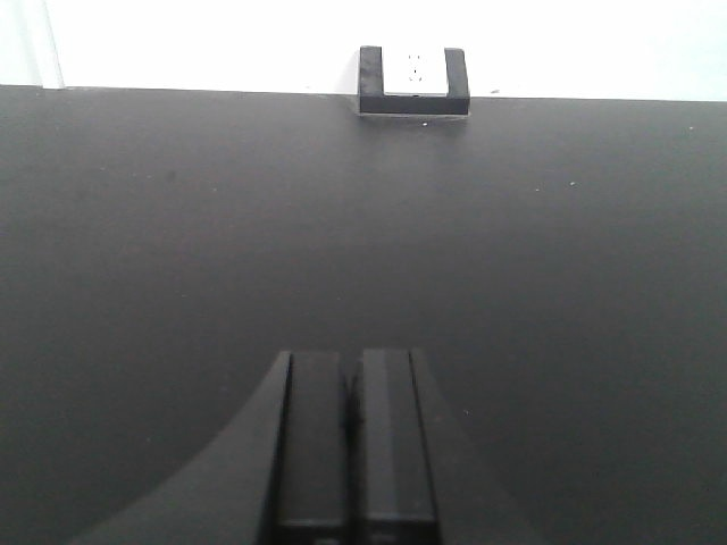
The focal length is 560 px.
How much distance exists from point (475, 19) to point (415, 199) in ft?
1.21

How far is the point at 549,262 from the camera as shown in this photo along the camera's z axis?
44.4 centimetres

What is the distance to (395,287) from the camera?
409mm

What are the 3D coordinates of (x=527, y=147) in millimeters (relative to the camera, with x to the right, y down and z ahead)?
(209, -120, 660)

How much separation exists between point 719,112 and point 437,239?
572 mm

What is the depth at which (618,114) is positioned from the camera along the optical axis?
0.77m

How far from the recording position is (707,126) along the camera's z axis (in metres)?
0.74

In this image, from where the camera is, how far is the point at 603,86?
823mm

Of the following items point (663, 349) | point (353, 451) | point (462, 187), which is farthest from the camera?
point (462, 187)

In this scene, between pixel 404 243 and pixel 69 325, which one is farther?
pixel 404 243

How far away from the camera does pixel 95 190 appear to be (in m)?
0.53

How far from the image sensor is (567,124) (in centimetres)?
73.1

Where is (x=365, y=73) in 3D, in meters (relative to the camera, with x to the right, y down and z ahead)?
(0.022, -0.237, 0.759)

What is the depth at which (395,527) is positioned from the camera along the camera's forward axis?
0.07 meters

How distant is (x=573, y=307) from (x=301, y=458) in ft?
1.15

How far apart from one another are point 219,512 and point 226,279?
1.144 ft

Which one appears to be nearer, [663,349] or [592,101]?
[663,349]

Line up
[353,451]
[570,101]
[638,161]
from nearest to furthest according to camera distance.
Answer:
[353,451] < [638,161] < [570,101]

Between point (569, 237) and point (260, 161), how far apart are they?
1.044 ft

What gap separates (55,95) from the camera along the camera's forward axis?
2.496 feet

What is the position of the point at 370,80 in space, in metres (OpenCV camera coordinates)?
(0.029, -0.226, 0.752)

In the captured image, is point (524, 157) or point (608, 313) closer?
point (608, 313)

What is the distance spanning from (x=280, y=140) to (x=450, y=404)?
426mm
